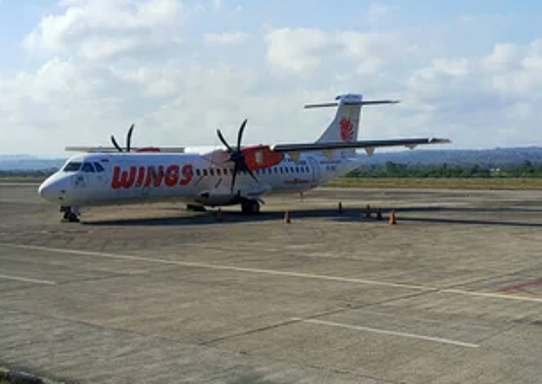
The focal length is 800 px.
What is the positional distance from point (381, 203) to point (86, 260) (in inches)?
1106

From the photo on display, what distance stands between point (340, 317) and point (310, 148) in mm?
23180

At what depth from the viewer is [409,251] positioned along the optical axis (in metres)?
21.8

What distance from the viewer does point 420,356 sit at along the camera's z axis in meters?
10.2

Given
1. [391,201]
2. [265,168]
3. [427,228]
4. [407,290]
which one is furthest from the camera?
[391,201]

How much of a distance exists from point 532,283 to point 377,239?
890 centimetres

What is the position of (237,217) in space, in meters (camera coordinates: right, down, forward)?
(-1.49, 1.12, 34.82)

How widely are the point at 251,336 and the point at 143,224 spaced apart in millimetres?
20156

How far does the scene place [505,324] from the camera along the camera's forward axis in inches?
485

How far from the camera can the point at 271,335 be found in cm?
1131

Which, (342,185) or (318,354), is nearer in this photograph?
(318,354)

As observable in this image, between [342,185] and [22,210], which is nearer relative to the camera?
[22,210]

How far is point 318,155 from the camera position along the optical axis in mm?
40941

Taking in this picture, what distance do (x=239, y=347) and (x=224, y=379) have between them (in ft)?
5.05

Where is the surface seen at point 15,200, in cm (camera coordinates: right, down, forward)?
(-1647, 55, 5043)

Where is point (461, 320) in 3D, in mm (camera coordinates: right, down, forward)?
(2864, 1942, 12524)

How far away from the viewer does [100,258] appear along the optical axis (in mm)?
19978

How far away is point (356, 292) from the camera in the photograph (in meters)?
15.0

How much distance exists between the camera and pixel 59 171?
2972cm

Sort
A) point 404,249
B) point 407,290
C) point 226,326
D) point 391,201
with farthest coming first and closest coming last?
point 391,201
point 404,249
point 407,290
point 226,326

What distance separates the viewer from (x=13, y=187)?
76.3m

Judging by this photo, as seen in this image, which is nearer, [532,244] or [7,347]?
[7,347]

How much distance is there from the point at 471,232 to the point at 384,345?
17782 millimetres
